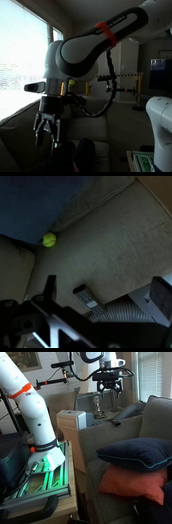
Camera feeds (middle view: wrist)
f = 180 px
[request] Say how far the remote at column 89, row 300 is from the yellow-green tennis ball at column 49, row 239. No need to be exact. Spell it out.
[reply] eleven inches
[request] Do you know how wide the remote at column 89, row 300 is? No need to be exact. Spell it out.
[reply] two inches
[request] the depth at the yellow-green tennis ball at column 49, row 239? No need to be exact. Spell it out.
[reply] twenty-eight inches
